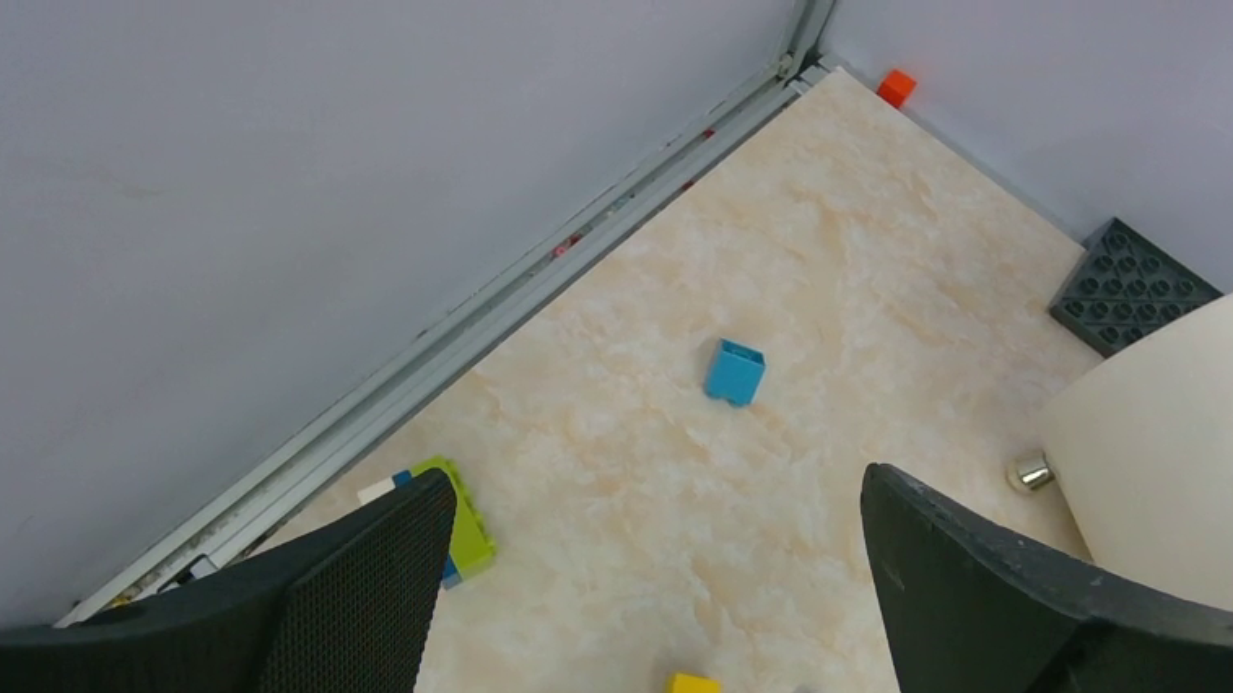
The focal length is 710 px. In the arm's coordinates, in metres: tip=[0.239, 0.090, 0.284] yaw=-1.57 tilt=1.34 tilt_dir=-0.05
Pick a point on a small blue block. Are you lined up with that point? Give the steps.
Small blue block: at (739, 361)
Where the gripper would land if lowered vertically: (562, 642)
Offset right in the image ≈ 0.098 m
Offset up in the image ≈ 0.168 m
Image right, in the arm's axes = (cos(yaw), sin(yaw)) = (cos(-1.57), sin(-1.57)) = (0.001, -1.000)
Image up, in the arm's axes = (-sin(yaw), cos(yaw)) = (1.000, 0.001)
Move = offset right × image right + offset up × image up = 0.098 × (0.001, -1.000) + 0.168 × (1.000, 0.001) = (0.168, -0.098) m
New position = tip + move = (0.239, 0.090) + (0.168, -0.098) = (0.407, -0.008) m
Length of the move = √(0.168² + (-0.098)²) = 0.194 m
Lined up (within 0.02 m)? 0.194 ≥ 0.02, so no
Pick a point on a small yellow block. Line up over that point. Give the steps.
Small yellow block: at (695, 692)
Where the gripper would land if lowered vertically: (562, 642)
Offset right in the image ≈ 0.068 m
Offset up in the image ≈ -0.025 m
Image right, in the arm's axes = (cos(yaw), sin(yaw)) = (cos(-1.57), sin(-1.57)) = (0.001, -1.000)
Image up, in the arm's axes = (-sin(yaw), cos(yaw)) = (1.000, 0.001)
Move = offset right × image right + offset up × image up = 0.068 × (0.001, -1.000) + (-0.025) × (1.000, 0.001) = (-0.025, -0.068) m
New position = tip + move = (0.239, 0.090) + (-0.025, -0.068) = (0.214, 0.022) m
Length of the move = √((-0.025)² + (-0.068)²) = 0.072 m
Lined up already (within 0.02 m)? 0.072 ≥ 0.02, so no
